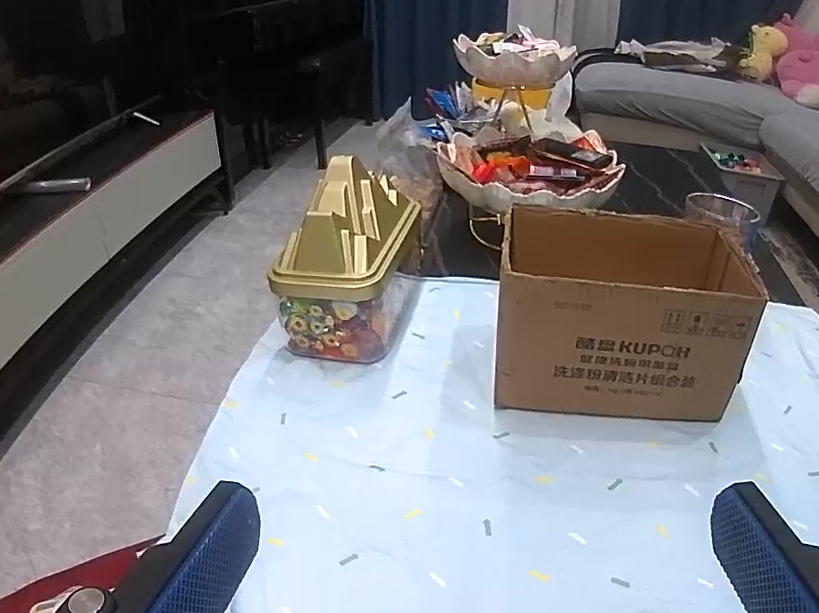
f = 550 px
The cardboard box at pixel (618, 313) lies at a distance from the gold lid at pixel (349, 240) of about 26.4 cm.
Edge to edge, the gold lid spans 10.4 cm.
The camera depth at the cardboard box is 44.6 cm.
The camera sees the light blue cloth at a depth of 38.2 cm.
